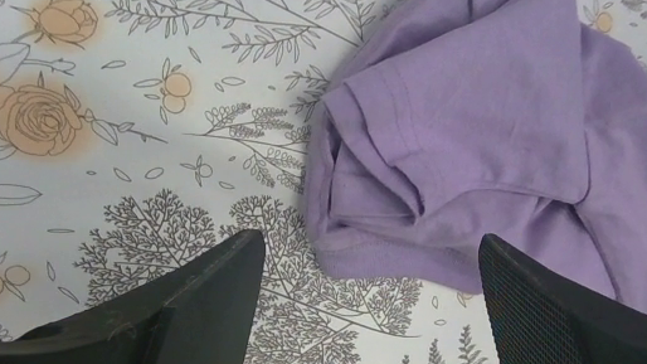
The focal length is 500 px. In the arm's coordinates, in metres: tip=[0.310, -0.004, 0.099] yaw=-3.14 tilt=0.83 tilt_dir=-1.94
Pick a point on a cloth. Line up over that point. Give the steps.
Cloth: at (486, 116)
Where the gripper would land: (308, 206)
Offset right in the picture ≈ 0.074 m
Offset up in the picture ≈ 0.040 m
Picture right, in the arm's axes = (cos(yaw), sin(yaw)) = (cos(-3.14), sin(-3.14)) = (-1.000, -0.002)
Picture up, in the arm's axes = (-sin(yaw), cos(yaw)) = (0.002, -1.000)
Move = offset right · picture right + offset up · picture up = 0.074 · (-1.000, -0.002) + 0.040 · (0.002, -1.000) = (-0.074, -0.040) m
Target = tip + move = (0.310, -0.004) + (-0.074, -0.040) = (0.236, -0.044) m
Length of the move = √((-0.074)² + (-0.040)²) = 0.084 m
Already lined up (within 0.02 m)? 0.084 ≥ 0.02, so no
